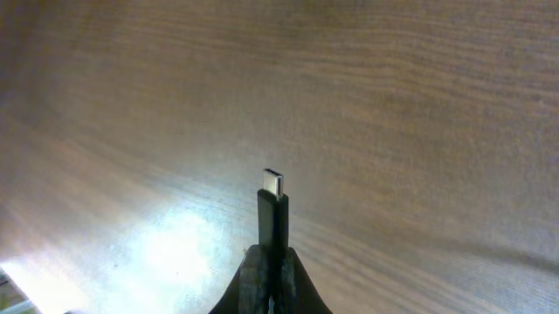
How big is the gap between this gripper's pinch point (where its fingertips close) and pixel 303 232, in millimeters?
180

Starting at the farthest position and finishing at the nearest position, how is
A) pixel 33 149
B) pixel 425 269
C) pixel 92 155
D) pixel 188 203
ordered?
1. pixel 33 149
2. pixel 92 155
3. pixel 188 203
4. pixel 425 269

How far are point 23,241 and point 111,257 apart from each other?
31.3 cm

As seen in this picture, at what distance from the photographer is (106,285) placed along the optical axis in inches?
17.22

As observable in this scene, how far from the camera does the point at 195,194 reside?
33.4cm

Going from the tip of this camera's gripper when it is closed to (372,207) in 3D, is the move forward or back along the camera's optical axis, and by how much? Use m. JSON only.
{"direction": "forward", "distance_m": 0.142}

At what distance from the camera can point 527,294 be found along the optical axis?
19.0 centimetres

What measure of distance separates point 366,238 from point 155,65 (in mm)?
315

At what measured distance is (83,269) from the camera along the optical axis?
1.536ft

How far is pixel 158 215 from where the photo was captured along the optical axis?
368 millimetres

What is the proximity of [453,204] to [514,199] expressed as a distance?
0.036 meters

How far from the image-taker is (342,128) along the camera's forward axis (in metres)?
0.245

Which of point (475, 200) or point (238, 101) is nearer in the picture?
point (475, 200)

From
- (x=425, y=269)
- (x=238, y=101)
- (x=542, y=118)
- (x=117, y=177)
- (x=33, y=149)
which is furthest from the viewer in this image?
(x=33, y=149)

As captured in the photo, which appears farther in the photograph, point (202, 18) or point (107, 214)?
point (107, 214)

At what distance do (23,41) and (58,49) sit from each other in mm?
132

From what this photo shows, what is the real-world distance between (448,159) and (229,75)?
21.8 cm

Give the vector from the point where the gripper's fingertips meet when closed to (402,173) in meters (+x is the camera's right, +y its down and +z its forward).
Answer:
(0.099, -0.021, 0.129)

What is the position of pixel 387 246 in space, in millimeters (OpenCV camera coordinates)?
(91, 74, 232)

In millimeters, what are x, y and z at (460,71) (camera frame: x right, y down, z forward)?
(131, -61, 201)

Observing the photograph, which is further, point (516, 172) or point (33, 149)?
point (33, 149)

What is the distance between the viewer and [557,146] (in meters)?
0.178

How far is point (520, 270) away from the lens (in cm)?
19.1

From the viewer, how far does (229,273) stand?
0.316 metres

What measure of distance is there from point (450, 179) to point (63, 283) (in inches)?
24.82

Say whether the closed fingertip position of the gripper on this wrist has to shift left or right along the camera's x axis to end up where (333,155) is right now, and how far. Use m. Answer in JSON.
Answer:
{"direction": "right", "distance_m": 0.050}

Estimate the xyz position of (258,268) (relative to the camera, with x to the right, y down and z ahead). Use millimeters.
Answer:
(-5, 29, 74)
